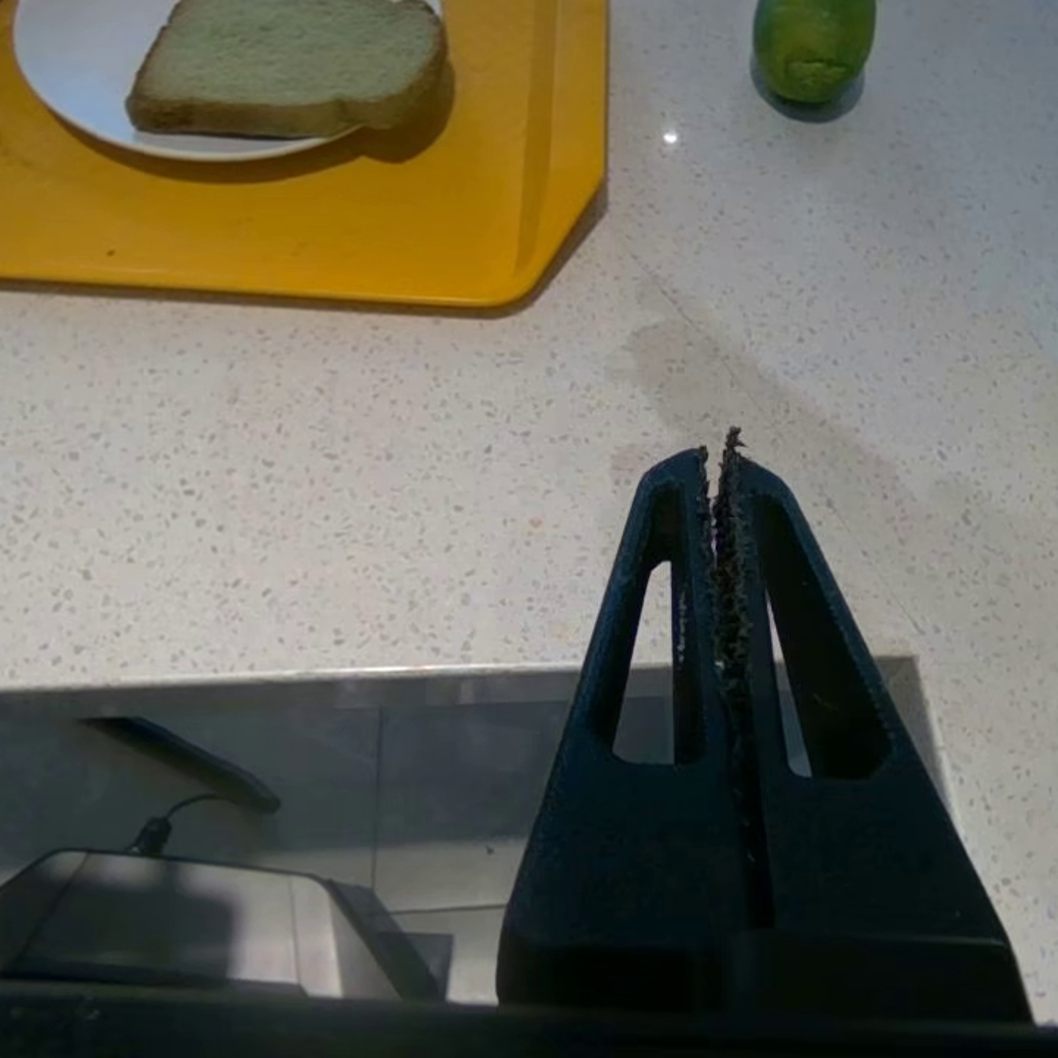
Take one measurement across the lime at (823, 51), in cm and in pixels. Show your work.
True size ~ 5.7 cm
Opposite edges: (754, 51), (869, 51)
Apparent size = 869 - 754 = 115 px
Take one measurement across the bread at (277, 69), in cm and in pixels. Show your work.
True size ~ 13.8 cm
Opposite edges: (141, 69), (443, 69)
Apparent size = 443 - 141 = 302 px
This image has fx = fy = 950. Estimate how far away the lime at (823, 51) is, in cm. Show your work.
Distance = focal length * true size / apparent size = 950 * 5.7 / 115 = 47.1 cm
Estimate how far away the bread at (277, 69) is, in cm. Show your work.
Distance = focal length * true size / apparent size = 950 * 13.8 / 302 = 43.4 cm
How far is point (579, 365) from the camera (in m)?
0.417
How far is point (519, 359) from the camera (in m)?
0.415
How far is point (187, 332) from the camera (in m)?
0.405
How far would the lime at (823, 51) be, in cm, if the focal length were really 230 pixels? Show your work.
Distance = focal length * true size / apparent size = 230 * 5.7 / 115 = 11.4 cm
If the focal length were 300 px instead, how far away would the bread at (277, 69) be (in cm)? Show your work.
Distance = focal length * true size / apparent size = 300 * 13.8 / 302 = 13.7 cm
